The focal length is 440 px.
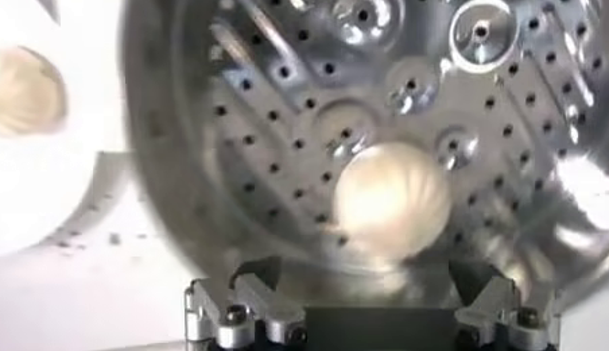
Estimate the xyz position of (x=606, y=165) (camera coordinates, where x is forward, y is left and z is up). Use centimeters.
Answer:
(27.4, -20.1, 0.7)

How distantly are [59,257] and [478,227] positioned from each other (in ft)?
1.447

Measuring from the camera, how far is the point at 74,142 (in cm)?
43.7

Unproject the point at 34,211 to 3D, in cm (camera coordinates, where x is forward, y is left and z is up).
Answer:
(47.3, 27.2, -3.6)

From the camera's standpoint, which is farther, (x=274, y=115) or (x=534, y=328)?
(x=274, y=115)

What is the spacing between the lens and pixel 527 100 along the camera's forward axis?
0.910 feet

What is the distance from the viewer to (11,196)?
469mm

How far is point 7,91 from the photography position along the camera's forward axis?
16.51 inches

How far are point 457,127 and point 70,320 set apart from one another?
50.2cm

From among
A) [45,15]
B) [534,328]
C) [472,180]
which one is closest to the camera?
[534,328]

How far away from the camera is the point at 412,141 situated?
0.292 m

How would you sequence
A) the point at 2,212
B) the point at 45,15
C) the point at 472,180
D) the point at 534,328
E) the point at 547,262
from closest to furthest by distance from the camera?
1. the point at 534,328
2. the point at 547,262
3. the point at 472,180
4. the point at 45,15
5. the point at 2,212

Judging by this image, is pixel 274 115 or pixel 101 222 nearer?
pixel 274 115

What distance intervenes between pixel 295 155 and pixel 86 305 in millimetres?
384

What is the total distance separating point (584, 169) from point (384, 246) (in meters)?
0.153

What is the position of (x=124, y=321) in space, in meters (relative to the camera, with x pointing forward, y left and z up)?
(0.553, 0.213, -0.174)

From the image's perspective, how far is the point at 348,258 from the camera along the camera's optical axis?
0.328 metres

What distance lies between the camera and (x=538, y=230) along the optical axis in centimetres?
30.1

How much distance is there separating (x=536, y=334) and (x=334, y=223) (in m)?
0.188

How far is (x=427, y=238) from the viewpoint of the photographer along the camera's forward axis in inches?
10.75

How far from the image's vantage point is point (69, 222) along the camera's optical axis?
48.0 centimetres

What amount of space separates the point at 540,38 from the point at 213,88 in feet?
0.675

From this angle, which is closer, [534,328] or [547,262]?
[534,328]
